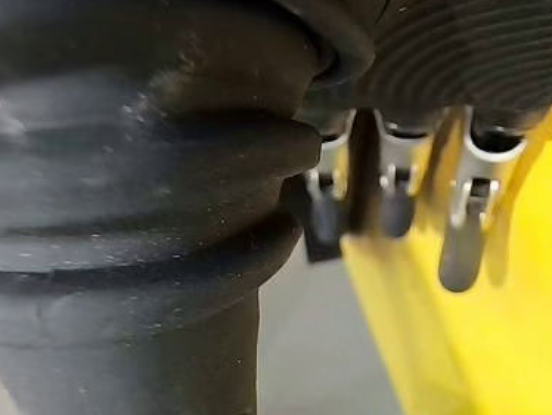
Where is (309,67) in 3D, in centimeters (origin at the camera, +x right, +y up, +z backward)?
(0.5, 1.9, -6.5)

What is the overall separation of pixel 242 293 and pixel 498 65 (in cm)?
6.6

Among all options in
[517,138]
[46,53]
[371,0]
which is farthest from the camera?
[517,138]

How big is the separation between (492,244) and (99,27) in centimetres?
15.1

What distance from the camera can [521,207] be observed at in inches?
5.50

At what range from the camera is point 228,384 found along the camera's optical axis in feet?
0.216

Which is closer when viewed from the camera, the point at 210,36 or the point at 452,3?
the point at 210,36

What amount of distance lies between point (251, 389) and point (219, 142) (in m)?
0.043

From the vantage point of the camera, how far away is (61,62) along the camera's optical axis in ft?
0.143

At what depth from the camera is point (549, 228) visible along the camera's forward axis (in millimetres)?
128

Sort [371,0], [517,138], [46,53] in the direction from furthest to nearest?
[517,138]
[371,0]
[46,53]

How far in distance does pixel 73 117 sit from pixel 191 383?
3.7 centimetres

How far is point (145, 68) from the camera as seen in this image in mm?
46

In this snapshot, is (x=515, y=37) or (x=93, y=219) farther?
(x=515, y=37)

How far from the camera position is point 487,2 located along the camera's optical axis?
0.071 m

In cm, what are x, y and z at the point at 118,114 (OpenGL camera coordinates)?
(-1.5, 0.8, -4.7)

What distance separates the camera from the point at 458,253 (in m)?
0.155

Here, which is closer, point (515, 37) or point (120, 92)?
point (120, 92)

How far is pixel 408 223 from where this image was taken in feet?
0.617

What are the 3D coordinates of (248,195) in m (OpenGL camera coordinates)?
(-0.003, 0.001, -0.059)

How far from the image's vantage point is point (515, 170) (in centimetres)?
13.9

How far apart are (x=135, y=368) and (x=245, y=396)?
0.068 feet

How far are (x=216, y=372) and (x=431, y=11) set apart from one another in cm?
6.6
